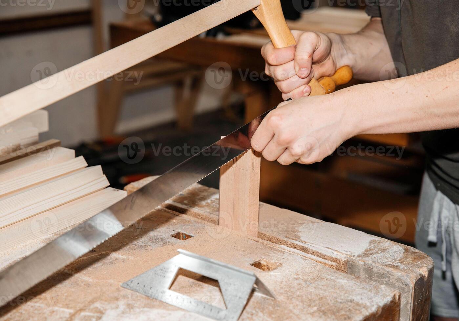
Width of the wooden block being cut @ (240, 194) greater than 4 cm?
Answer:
Yes.
